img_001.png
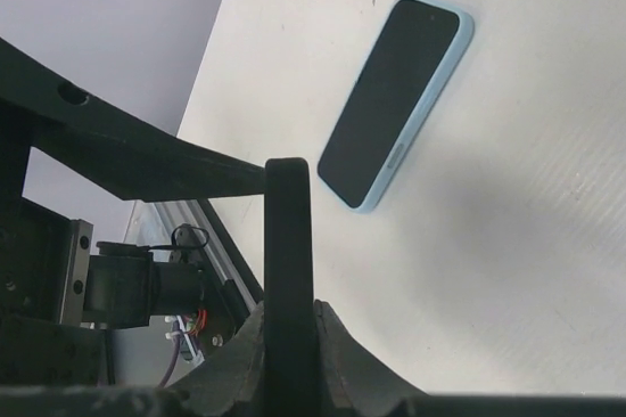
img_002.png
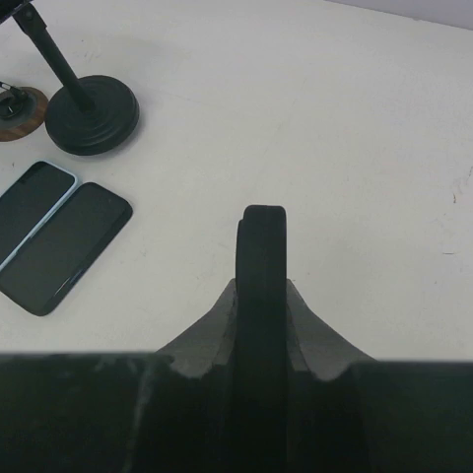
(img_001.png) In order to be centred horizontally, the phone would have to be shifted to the left.
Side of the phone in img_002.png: left.
